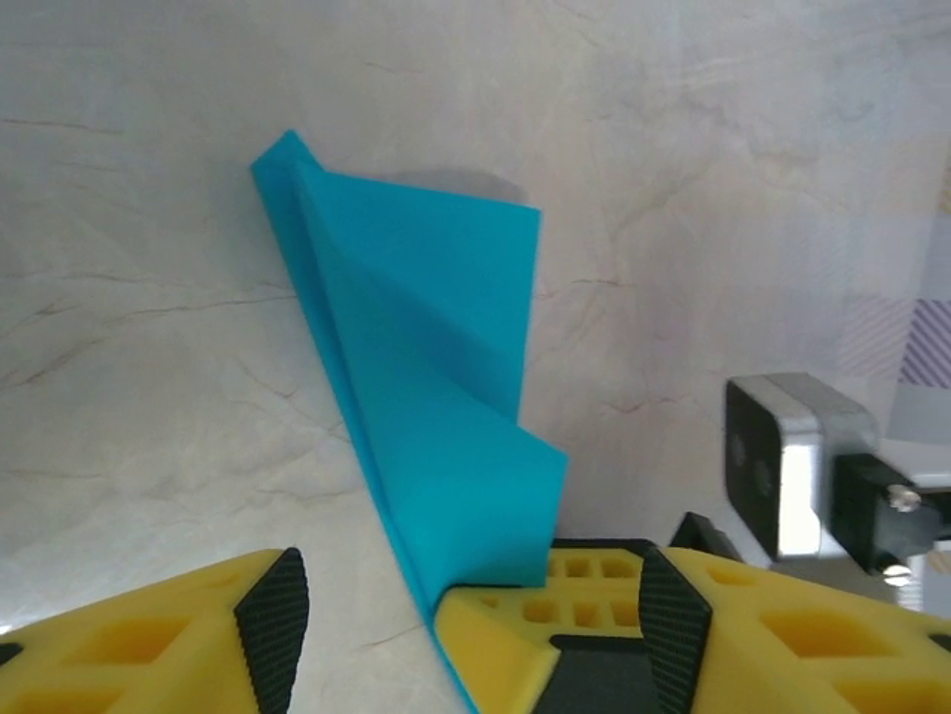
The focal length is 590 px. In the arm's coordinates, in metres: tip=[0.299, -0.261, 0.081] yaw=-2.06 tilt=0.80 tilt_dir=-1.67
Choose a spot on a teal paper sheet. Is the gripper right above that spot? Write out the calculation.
Teal paper sheet: at (410, 278)
Spot straight below the gripper: (285, 474)
Offset right in the picture ≈ 0.034 m
Offset up in the picture ≈ 0.044 m
Picture right, in the arm's axes = (cos(yaw), sin(yaw)) = (cos(-2.06), sin(-2.06)) = (-0.470, -0.883)
Picture up, in the arm's axes = (-sin(yaw), cos(yaw)) = (0.883, -0.470)
Move = offset right * picture right + offset up * picture up = 0.034 * (-0.470, -0.883) + 0.044 * (0.883, -0.470) = (0.023, -0.051) m
Target = tip + move = (0.299, -0.261) + (0.023, -0.051) = (0.322, -0.312) m
Length of the move = sqrt(0.023^2 + (-0.051)^2) = 0.056 m
Lined up (within 0.02 m)? 0.056 >= 0.02, so no
